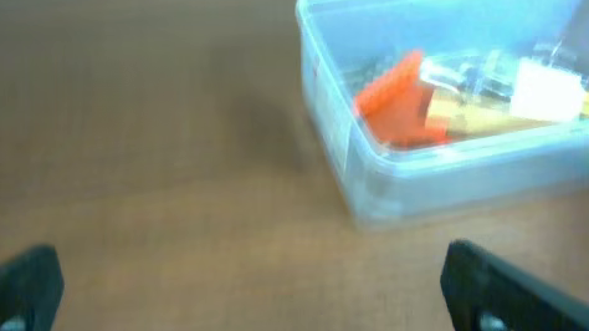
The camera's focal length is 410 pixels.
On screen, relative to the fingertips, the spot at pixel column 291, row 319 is lower.
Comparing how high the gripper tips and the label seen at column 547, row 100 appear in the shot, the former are lower.
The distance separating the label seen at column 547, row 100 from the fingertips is 13.3 in.
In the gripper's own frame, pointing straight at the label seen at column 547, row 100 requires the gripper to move down.
